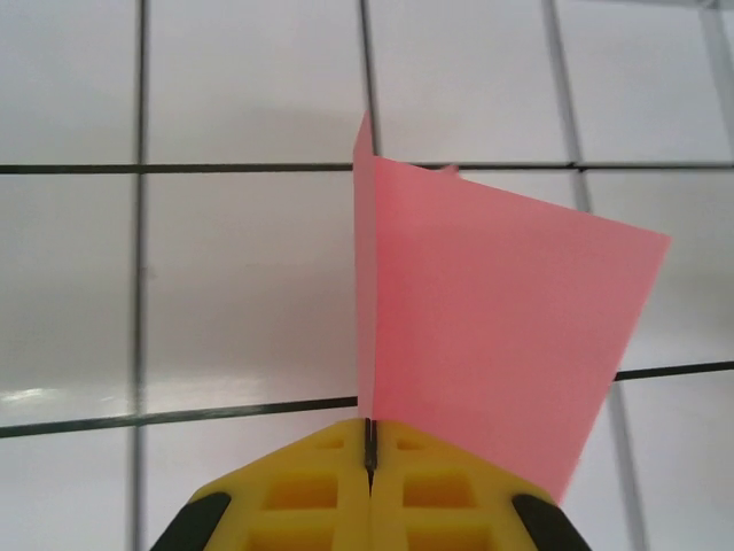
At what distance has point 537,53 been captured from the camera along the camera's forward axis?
22.9 centimetres

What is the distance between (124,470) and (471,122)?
20.7cm

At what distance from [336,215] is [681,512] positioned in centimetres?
19.8

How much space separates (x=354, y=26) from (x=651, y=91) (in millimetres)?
159

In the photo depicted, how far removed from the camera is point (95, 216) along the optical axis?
0.180 metres

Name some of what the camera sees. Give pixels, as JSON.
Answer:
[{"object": "paper plane", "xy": [493, 333]}]

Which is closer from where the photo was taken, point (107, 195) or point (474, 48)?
point (107, 195)

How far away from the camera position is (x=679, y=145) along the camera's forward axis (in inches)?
9.15

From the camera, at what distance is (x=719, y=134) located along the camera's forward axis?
0.238m

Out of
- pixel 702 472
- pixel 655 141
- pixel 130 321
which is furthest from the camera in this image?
pixel 655 141

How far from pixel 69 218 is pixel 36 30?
8.5cm

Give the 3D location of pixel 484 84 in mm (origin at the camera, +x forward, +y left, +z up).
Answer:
(220, -58, 95)

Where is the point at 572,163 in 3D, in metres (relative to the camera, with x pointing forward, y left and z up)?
(0.220, -0.102, 0.056)

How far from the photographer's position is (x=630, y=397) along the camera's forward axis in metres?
0.202

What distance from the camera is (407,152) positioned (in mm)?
207

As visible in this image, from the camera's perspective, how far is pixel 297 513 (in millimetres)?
60

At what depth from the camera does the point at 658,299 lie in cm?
21.4

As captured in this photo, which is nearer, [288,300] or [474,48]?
[288,300]
